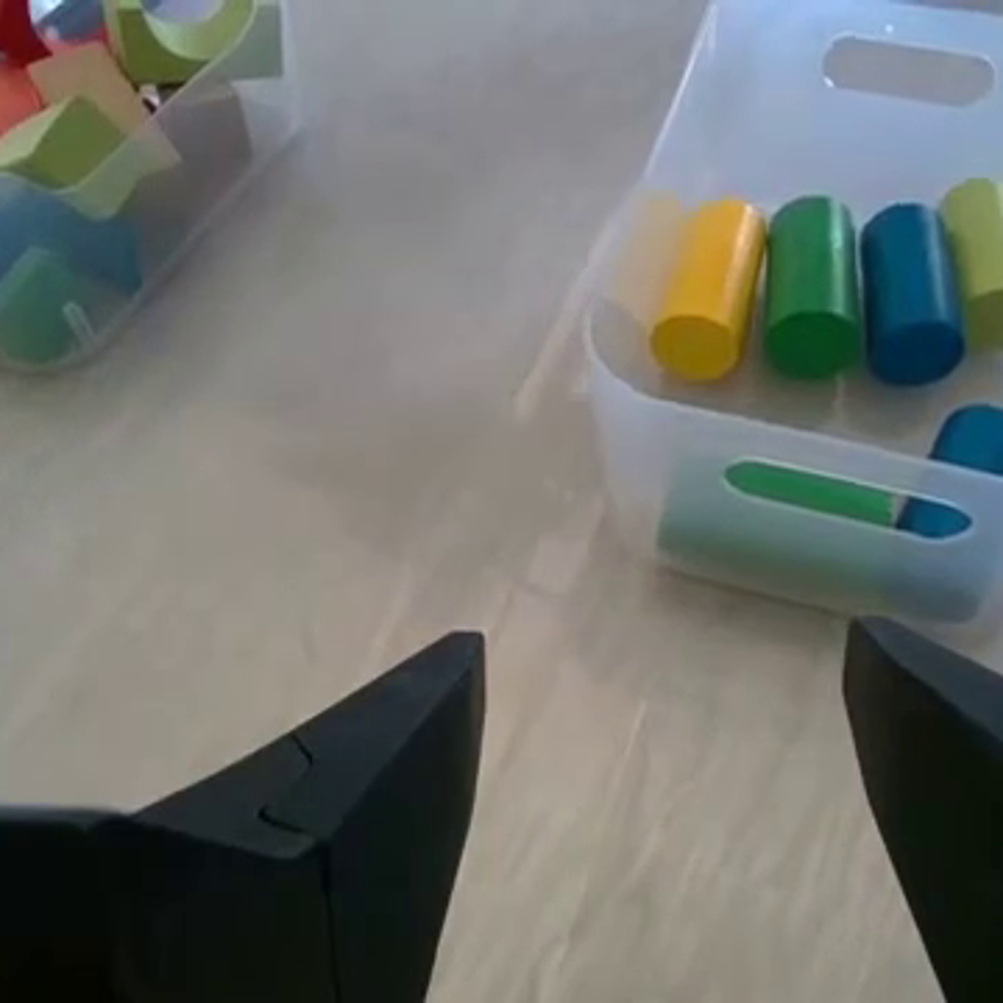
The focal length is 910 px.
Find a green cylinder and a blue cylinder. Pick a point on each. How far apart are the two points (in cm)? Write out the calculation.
Green cylinder: pixel (812, 249), depth ~ 29.8 cm
Blue cylinder: pixel (906, 252), depth ~ 29.8 cm
Difference in the image plane ~ 3.1 cm
Depth difference = 29.8 - 29.8 = 0.0 cm
Total distance = sqrt(difference in the image plane**2 + depth difference**2) = sqrt(3.1**2 + 0.0**2) = 3.1 cm
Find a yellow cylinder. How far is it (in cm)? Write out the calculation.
Position in the image: (706, 305)
Edge pixels: (671, 277), (751, 302)
Size in pixels = sqrt((751 - 671)**2 + (302 - 277)**2) = 84 px
True size ~ 2.7 cm
Depth = focal length * true size / size in pixels = 910 * 2.7 / 84 = 29.2 cm
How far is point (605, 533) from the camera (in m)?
0.276
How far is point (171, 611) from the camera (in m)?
0.263
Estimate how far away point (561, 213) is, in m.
0.362
